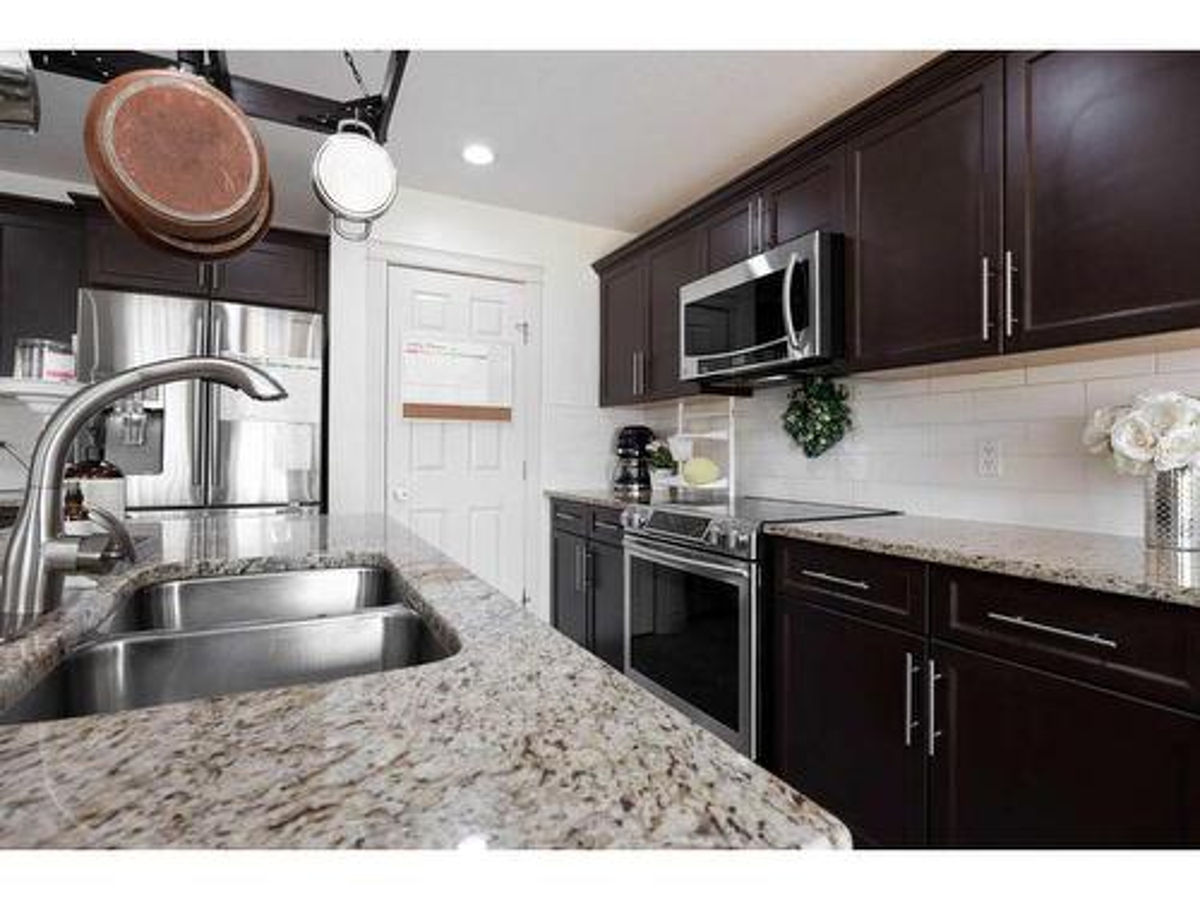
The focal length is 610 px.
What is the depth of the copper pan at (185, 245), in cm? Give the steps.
Endpoints: (104, 208), (274, 192)
Actual size ≈ 28.5 cm
Apparent size = sqrt((274 - 104)^2 + (208 - 192)^2) = 171 px
Distance = focal length * actual size / apparent size = 610 * 28.5 / 171 = 101.7 cm
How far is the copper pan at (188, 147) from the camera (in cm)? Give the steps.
Endpoints: (86, 157), (267, 157)
Actual size ≈ 27.8 cm
Apparent size = 267 - 86 = 181 px
Distance = focal length * actual size / apparent size = 610 * 27.8 / 181 = 93.7 cm
